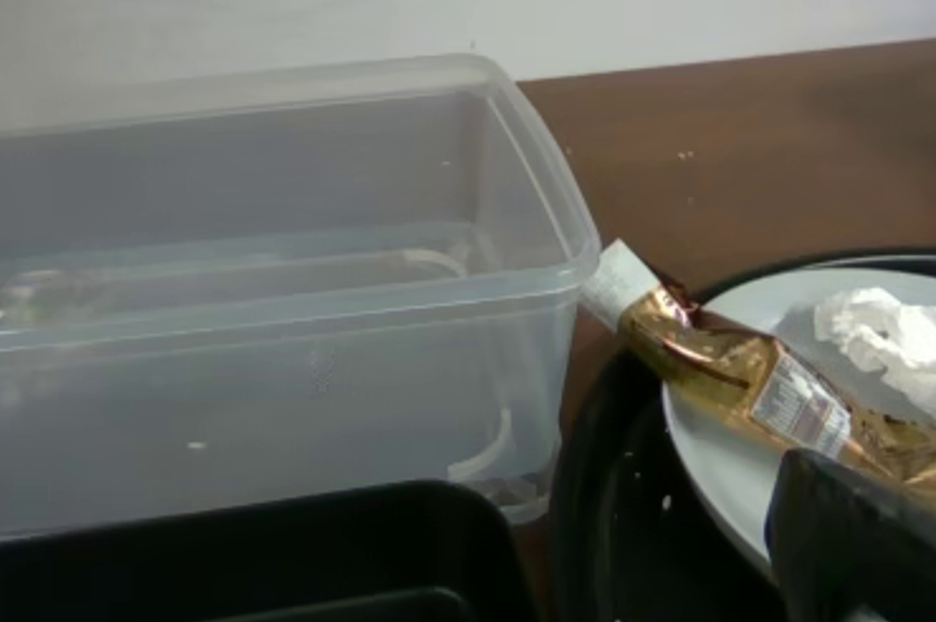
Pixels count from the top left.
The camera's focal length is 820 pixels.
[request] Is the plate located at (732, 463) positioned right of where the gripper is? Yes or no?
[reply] yes
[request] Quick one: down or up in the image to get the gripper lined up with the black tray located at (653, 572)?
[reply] down
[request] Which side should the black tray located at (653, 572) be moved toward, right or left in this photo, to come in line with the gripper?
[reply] left
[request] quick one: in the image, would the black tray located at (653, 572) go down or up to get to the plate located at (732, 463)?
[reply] up
